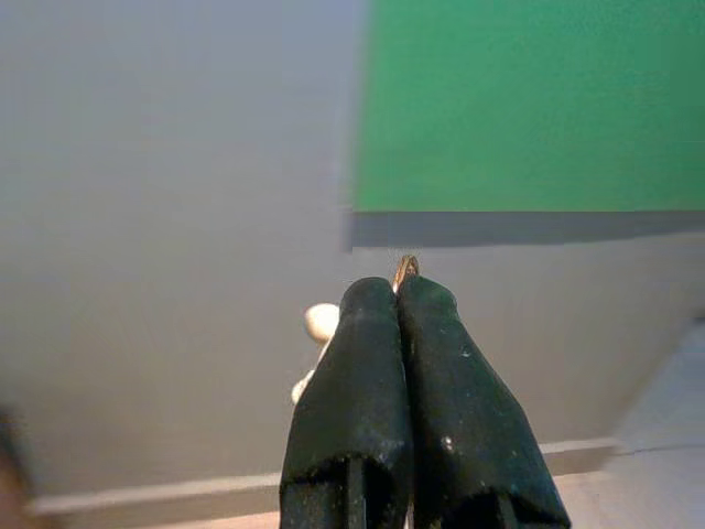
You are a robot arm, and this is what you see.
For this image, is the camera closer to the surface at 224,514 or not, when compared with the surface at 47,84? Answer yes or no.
No

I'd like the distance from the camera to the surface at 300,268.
Close to 51.4 cm.

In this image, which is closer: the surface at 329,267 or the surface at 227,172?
The surface at 227,172 is closer to the camera.

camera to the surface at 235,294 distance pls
The depth is 52.3 cm.

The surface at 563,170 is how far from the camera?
Its depth is about 47.6 cm.

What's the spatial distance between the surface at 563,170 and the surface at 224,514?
It comes to 77.0 cm.

